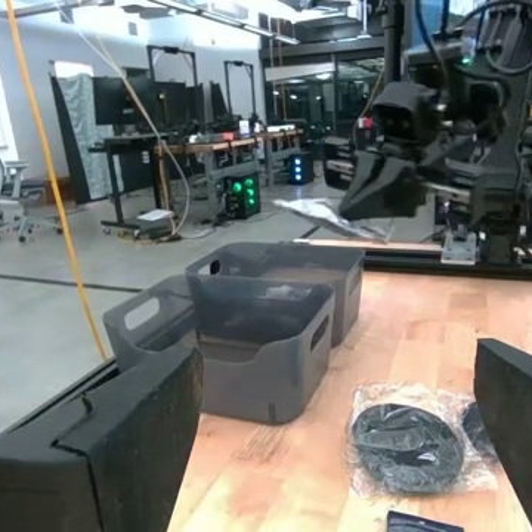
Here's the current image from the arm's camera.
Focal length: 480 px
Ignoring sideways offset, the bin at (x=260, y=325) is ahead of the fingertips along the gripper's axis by 0.378 m.
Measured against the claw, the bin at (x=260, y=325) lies left.
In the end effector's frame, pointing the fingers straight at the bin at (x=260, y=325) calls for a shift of 0.048 m left and 0.181 m down.
